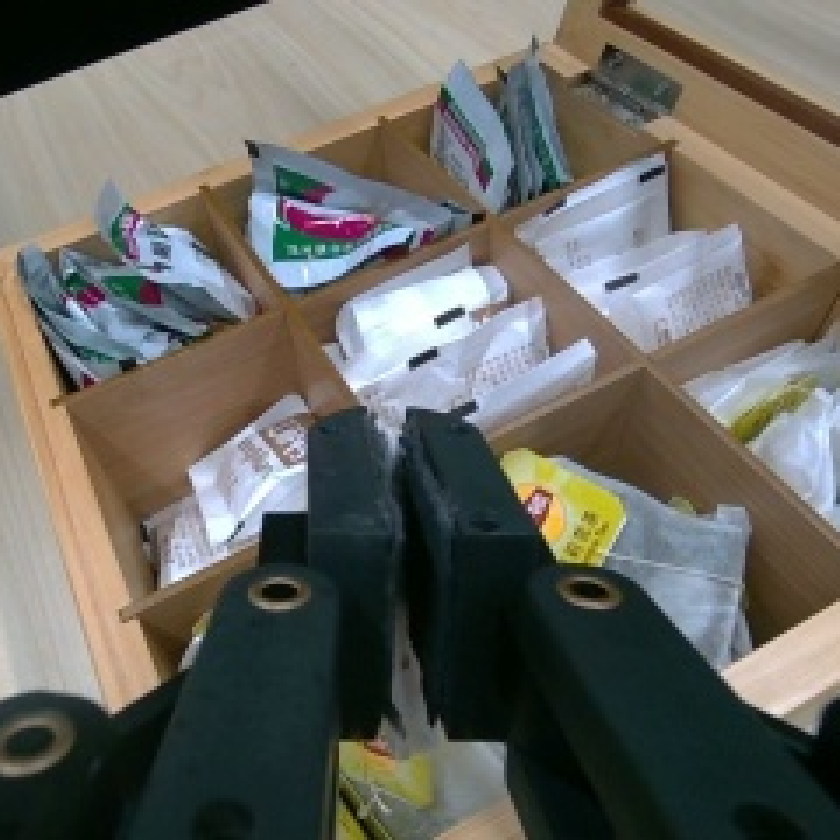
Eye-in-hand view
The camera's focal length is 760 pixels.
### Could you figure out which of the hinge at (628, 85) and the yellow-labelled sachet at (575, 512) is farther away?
The hinge.

